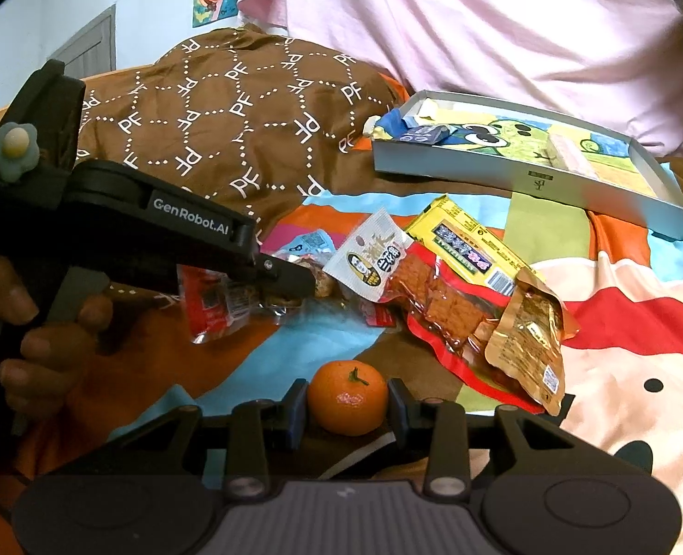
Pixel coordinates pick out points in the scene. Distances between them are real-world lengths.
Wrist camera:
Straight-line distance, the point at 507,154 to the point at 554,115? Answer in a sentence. The distance is about 17.1 cm.
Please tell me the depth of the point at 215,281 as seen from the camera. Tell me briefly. Estimated at 17.4 cm.
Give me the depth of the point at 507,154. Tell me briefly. Close to 35.4 cm.
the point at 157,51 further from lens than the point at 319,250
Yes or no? yes
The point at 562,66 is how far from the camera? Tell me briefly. 36.6 cm.
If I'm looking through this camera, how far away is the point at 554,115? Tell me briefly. Roughly 40.6 cm.
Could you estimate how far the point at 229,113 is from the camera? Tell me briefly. 37.5 cm or so.
